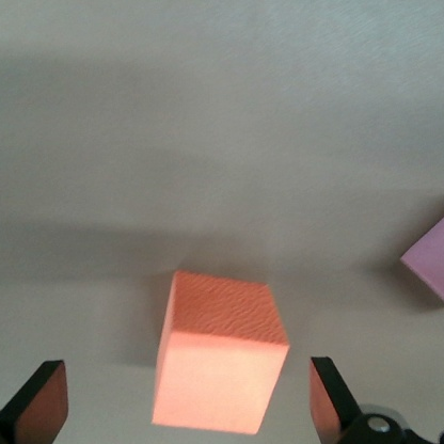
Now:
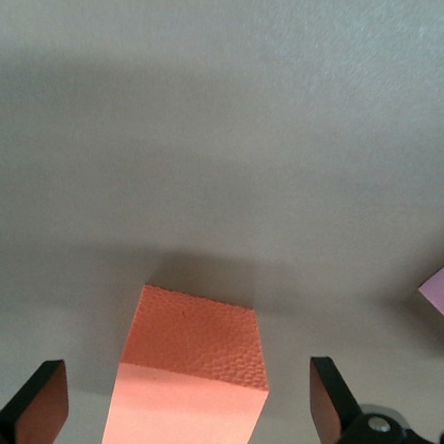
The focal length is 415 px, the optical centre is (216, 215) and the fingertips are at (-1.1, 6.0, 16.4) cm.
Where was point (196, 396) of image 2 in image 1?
[231, 355]
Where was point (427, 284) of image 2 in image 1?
[407, 254]
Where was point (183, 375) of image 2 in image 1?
[221, 339]
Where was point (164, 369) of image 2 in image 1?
[206, 335]
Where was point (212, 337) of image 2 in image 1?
[239, 308]
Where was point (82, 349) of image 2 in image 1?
[125, 328]
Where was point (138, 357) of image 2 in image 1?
[184, 327]
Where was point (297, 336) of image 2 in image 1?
[305, 303]
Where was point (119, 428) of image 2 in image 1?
[171, 385]
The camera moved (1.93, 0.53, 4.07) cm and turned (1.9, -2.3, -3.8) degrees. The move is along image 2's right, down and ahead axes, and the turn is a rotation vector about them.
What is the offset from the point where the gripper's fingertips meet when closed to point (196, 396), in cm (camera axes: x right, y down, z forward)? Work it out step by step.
Match in image 1: (231, 355)
Lens distortion: small
Without the rotation = (231, 355) rotated by (-1.9, 2.3, 3.8) degrees = (238, 372)
Disparity in x = 238 - 196 = 42 px
Pixels from centre = 238 - 216 = 22 px
Depth = (focal length × move right - pixels from centre × move ahead) / disparity = (415 × 1.93 - 22 × 4.07) / 42 = (800.95 - 89.54) / 42 = 711.41 / 42 = 16.9 cm
Right of the camera = (x - centre x) × depth / focal length = (196 - 216) × 16.9 / 415 = -0.8 cm
Down from the camera = (y - centre y) × depth / focal length = (396 - 215) × 16.9 / 415 = 7.4 cm
From the fingertips = (right, down, depth) - fingertips = (-0.8, 7.4, 16.9) - (-1.1, 6.0, 16.4) = (0.3, 1.4, 0.5) cm
Between the fingers? maybe
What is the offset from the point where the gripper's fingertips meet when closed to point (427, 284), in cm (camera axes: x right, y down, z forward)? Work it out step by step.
Match in image 1: (407, 254)
Lens distortion: small
Without the rotation = (407, 254) rotated by (-1.9, 2.3, 3.8) degrees = (425, 282)
Disparity in x = 425 - 427 = -2 px, too small to triangulate
Estimated depth ≈ 21.4 cm
Right of the camera = (x - centre x) × depth / focal length = (427 - 216) × 21.4 / 415 = 10.9 cm
Down from the camera = (y - centre y) × depth / focal length = (284 - 215) × 21.4 / 415 = 3.6 cm
From the fingertips = (right, down, depth) - fingertips = (10.9, 3.6, 21.4) - (-1.1, 6.0, 16.4) = (12.0, -2.4, 5.0) cm
Between the fingers? no
